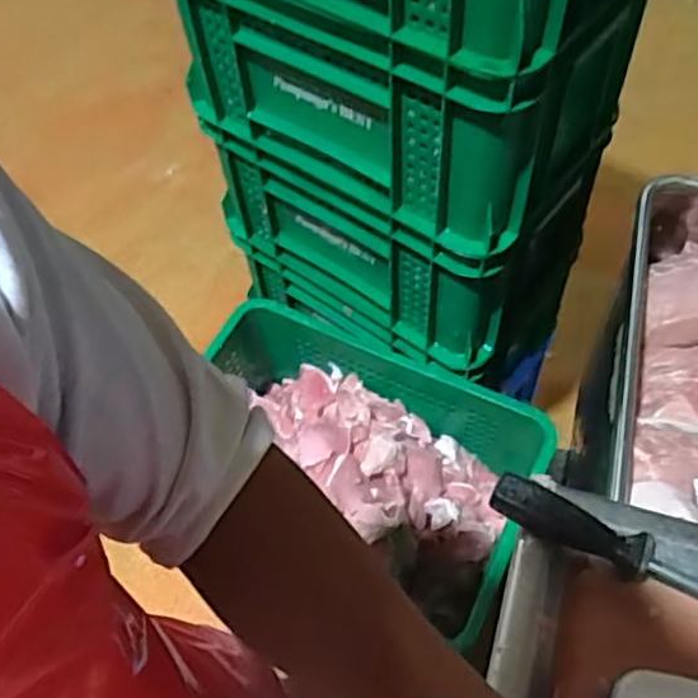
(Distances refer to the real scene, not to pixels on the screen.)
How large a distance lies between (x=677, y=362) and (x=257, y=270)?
702 millimetres

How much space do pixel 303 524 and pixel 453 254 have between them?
0.574 m

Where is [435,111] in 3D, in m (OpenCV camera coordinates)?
(0.091, -0.249, 0.769)

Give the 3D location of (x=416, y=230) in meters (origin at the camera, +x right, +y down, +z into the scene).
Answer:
(0.084, -0.148, 0.926)

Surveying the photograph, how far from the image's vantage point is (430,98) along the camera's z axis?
75.6 cm

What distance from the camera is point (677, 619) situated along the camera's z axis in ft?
1.862

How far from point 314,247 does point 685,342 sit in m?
0.550

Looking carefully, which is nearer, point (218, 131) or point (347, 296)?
point (218, 131)

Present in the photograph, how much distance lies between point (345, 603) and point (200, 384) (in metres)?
0.136

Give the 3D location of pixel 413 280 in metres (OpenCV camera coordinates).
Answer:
(0.091, -0.096, 1.037)

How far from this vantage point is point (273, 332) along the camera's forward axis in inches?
48.12

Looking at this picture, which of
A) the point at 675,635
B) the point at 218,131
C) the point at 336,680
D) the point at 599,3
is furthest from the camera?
the point at 218,131

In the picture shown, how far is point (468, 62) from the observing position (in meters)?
0.688

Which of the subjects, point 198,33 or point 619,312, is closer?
point 198,33

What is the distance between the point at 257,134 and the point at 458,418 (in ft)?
1.696

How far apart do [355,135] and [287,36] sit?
0.453 ft

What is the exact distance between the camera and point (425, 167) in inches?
33.71

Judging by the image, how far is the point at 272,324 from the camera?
1207 mm

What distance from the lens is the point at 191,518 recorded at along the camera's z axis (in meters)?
0.367

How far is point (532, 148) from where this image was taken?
776 mm

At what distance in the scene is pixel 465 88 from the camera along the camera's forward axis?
0.711m

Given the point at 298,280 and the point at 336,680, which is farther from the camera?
the point at 298,280

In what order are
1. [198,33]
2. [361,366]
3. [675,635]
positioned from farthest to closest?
[361,366] → [198,33] → [675,635]
